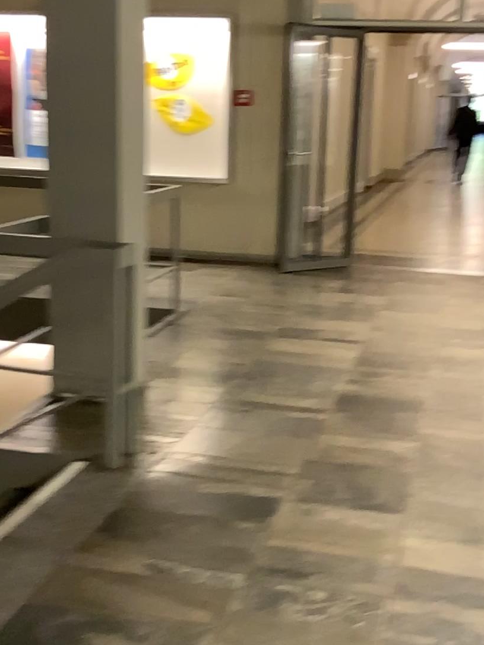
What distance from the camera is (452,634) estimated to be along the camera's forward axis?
267 cm

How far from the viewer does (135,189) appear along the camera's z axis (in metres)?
4.60

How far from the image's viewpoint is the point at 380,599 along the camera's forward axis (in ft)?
9.36

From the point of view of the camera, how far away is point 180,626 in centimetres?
268

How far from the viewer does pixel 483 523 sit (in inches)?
134

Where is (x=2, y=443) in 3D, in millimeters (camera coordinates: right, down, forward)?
(-1011, 512, 4017)

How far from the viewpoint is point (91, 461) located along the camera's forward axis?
3.80 meters

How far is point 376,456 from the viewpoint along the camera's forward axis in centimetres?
403

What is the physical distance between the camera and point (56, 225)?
174 inches

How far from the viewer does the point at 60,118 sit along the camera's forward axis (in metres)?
4.40

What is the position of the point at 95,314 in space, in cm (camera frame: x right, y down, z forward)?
(-60, -3, 388)

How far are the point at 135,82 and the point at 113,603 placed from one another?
2639 millimetres

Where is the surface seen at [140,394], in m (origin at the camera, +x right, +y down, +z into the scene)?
(-0.50, 0.36, 4.71)
